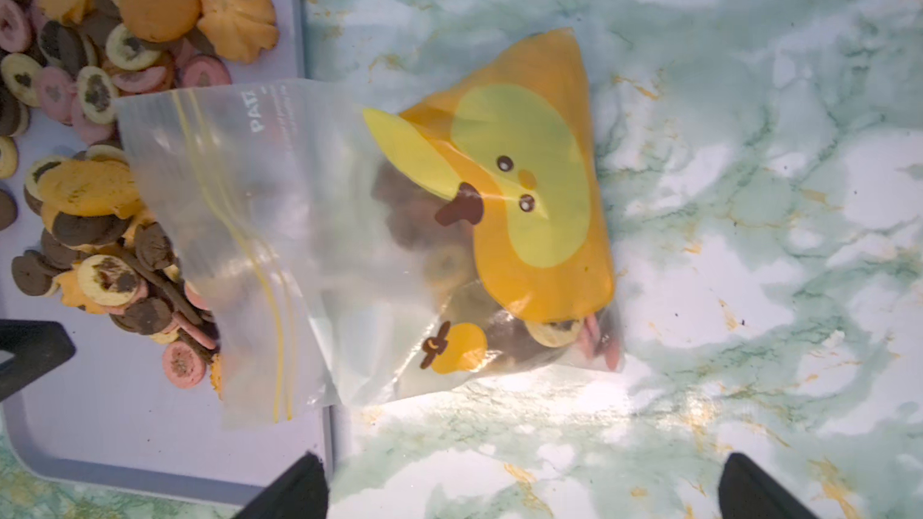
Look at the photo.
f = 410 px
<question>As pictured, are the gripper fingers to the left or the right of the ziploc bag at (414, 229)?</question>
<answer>right</answer>
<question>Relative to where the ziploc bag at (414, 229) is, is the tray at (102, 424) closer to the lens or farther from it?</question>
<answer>farther</answer>
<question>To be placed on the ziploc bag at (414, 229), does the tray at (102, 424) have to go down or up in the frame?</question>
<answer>up</answer>
